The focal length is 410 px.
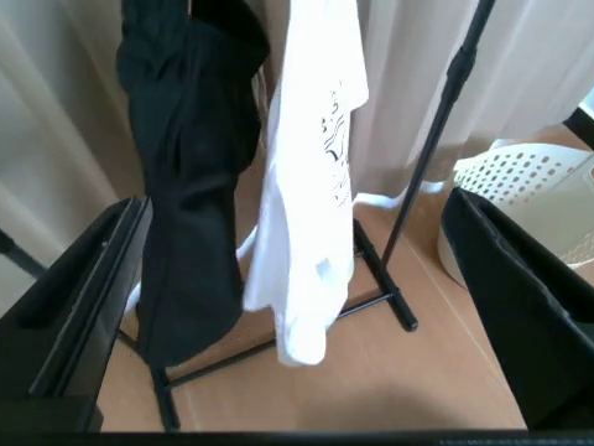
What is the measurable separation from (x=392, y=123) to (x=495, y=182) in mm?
396

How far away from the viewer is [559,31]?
1109mm

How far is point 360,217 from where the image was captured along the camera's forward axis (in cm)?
148.1

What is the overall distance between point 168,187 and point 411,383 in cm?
105.8

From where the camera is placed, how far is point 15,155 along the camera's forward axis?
24.94 inches

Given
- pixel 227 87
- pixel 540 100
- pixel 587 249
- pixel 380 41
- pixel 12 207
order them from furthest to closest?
1. pixel 540 100
2. pixel 587 249
3. pixel 380 41
4. pixel 12 207
5. pixel 227 87

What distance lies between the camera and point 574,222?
1190 mm

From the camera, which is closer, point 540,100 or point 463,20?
point 463,20

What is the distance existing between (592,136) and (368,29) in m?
1.15

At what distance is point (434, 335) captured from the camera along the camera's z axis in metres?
1.24

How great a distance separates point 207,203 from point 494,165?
1.10 m

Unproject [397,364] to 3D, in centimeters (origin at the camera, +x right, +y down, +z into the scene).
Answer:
(29.5, 41.6, 120.0)

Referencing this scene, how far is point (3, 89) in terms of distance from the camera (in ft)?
1.78

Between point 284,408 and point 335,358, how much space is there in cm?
20.9

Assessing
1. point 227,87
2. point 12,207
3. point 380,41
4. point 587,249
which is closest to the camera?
point 227,87

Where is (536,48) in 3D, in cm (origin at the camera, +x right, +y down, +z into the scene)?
(65.1, -47.6, 113.6)

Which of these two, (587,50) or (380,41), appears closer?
(380,41)

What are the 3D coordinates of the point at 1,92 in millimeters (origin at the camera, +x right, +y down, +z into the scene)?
(-426, -189, 544)

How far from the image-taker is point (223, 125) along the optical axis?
0.38 m

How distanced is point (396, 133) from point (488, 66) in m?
0.28

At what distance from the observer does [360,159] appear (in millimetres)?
1263

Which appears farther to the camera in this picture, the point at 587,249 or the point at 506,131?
the point at 506,131

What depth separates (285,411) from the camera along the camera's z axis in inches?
44.91
